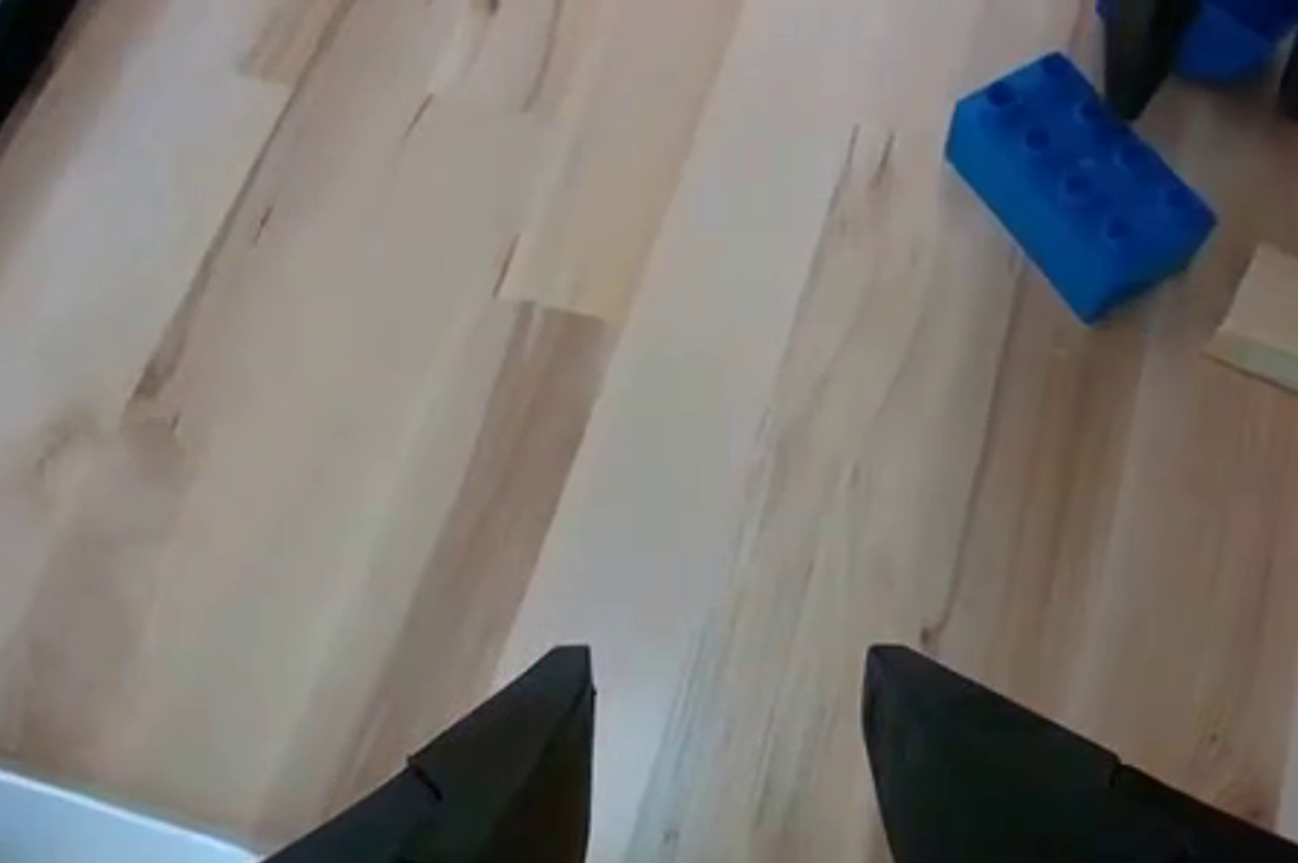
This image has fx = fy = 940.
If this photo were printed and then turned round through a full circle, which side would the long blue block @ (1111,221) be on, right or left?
right
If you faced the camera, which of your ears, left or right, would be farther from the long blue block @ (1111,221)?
right
